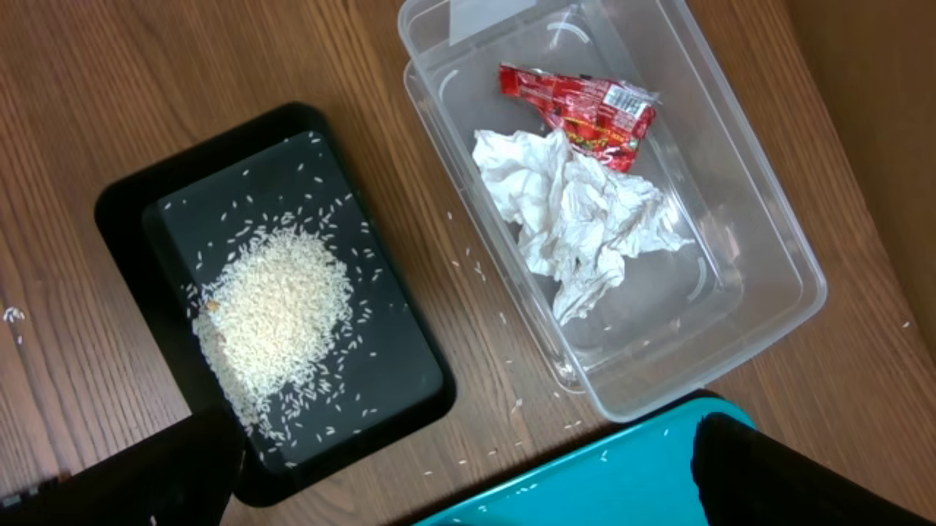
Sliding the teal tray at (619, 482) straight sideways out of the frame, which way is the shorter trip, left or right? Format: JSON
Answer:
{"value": "right"}
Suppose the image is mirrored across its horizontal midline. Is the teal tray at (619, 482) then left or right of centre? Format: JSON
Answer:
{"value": "right"}
